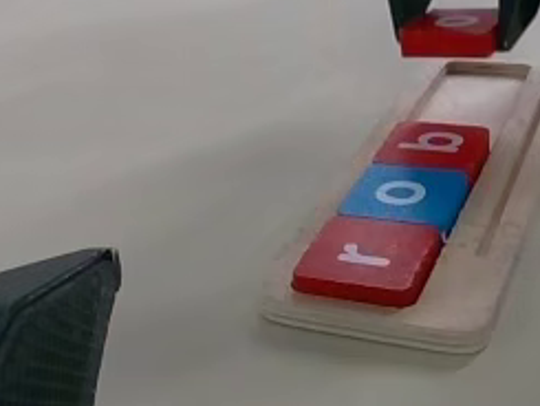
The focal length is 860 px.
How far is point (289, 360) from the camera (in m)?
0.21
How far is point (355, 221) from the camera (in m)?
0.23
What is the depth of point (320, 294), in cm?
21.7
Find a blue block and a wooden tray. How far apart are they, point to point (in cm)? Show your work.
Blue block: at (391, 193), depth ≈ 24.9 cm
Wooden tray: at (519, 102), depth ≈ 29.7 cm
Offset across the image ≈ 5.8 cm
Depth offset = 29.7 − 24.9 = 4.8 cm
Straight-line distance = √(offset across the image² + depth offset²) = √(5.8² + 4.8²) = 7.5 cm
